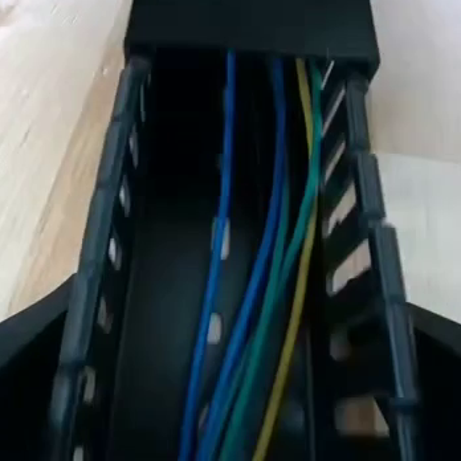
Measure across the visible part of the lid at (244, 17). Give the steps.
Physical size ≈ 5.5 cm
Edges: (132, 6), (373, 31)
Size in the image = √((373 - 132)² + (31 - 6)²) = 242 px
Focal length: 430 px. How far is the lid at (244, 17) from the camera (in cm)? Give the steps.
Depth = focal length × physical size / size in the image = 430 × 5.5 / 242 = 9.8 cm
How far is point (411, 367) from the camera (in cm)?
7.0
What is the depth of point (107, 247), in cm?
8.0
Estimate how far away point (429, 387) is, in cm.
7.5
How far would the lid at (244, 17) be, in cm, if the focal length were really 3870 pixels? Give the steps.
Depth = focal length × physical size / size in the image = 3870 × 5.5 / 242 = 88.0 cm
